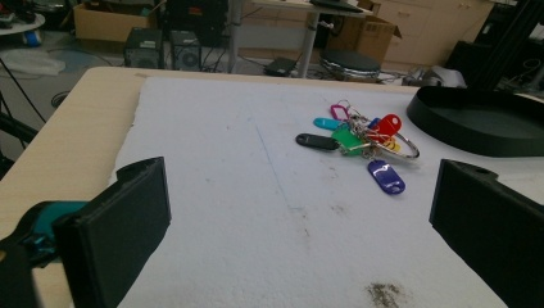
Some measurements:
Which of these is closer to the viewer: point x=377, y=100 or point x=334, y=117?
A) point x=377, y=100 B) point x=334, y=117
B
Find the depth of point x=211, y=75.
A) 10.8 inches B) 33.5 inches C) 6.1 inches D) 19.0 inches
D
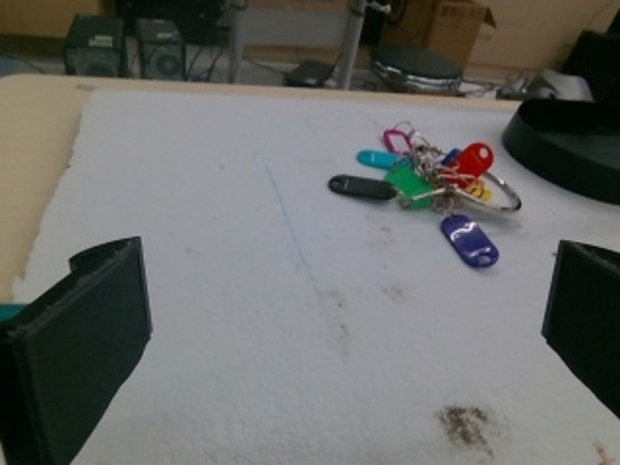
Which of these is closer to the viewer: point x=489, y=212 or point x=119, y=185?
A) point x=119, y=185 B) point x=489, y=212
A
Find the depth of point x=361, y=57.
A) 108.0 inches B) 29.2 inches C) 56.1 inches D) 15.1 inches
A
